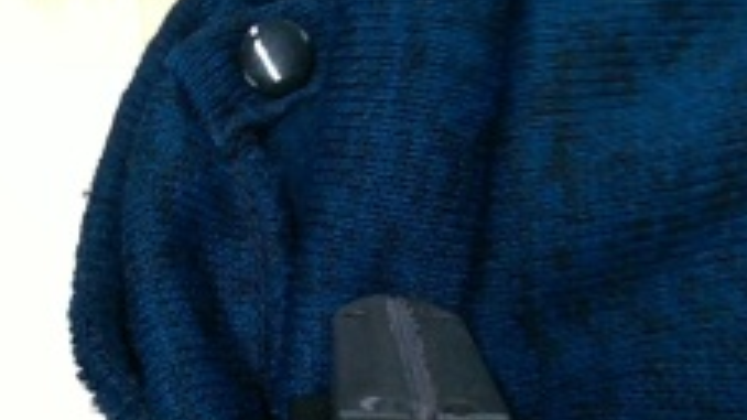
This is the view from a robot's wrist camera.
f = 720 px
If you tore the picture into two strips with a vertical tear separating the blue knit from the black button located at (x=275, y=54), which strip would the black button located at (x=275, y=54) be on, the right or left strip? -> Left.
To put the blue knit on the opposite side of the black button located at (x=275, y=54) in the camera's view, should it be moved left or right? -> Left.
